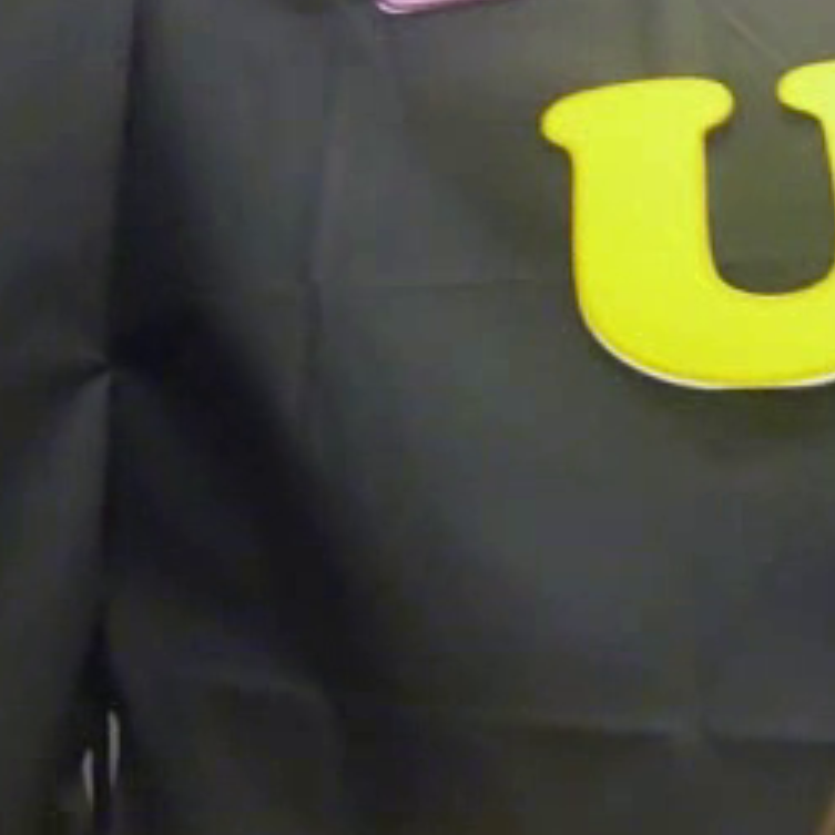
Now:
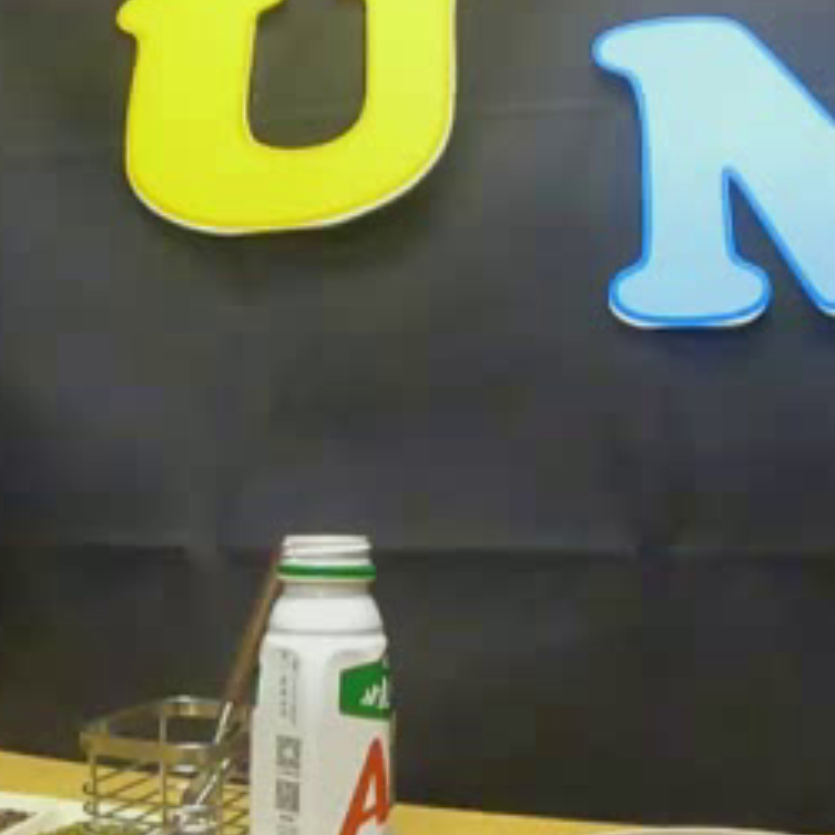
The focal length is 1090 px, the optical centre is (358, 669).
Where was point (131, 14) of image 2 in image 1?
[558, 125]
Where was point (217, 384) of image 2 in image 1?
[703, 549]
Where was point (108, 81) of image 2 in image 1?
[543, 201]
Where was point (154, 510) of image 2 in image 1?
[632, 691]
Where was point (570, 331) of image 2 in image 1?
out of view
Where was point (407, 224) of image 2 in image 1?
out of view
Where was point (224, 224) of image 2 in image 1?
[699, 377]
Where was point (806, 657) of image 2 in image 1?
out of view
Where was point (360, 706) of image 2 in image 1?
out of view
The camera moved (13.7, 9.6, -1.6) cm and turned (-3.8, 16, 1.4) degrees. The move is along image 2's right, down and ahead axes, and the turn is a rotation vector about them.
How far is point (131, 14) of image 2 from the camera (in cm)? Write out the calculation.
In image 1: (558, 125)
Lens distortion: too large to triangulate
Depth by eye: about 81.5 cm
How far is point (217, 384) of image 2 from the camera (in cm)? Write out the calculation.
In image 1: (703, 549)
Lens distortion: too large to triangulate
Depth by eye: about 80.9 cm
